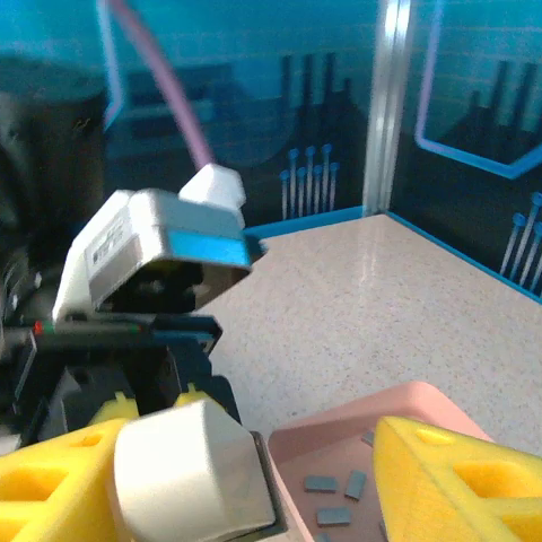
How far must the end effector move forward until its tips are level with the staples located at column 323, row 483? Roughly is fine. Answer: 20 cm
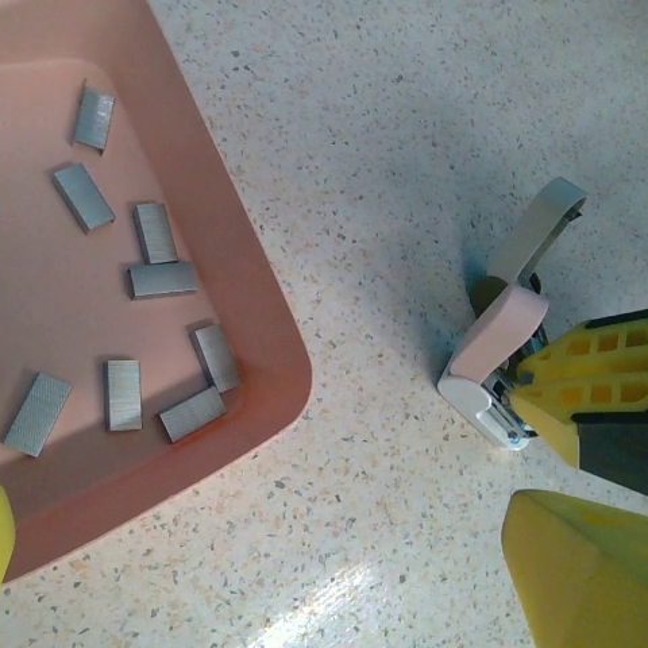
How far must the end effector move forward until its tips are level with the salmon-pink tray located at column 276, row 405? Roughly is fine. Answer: 9 cm
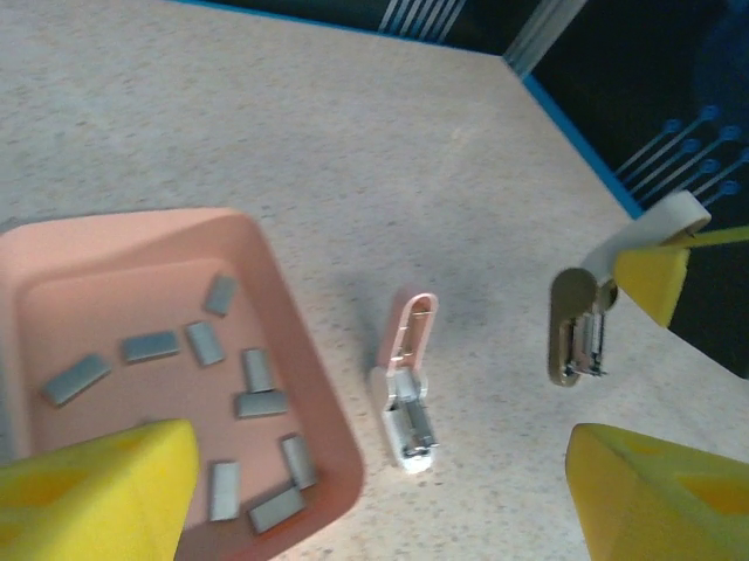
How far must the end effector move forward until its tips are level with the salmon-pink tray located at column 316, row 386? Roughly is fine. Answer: 12 cm
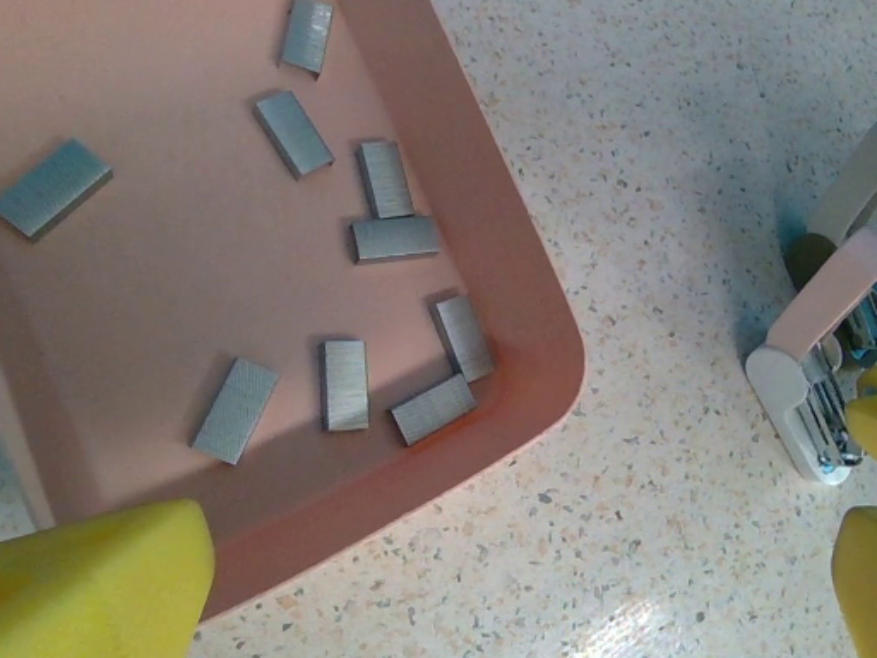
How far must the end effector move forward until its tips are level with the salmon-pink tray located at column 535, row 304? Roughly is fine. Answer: 11 cm
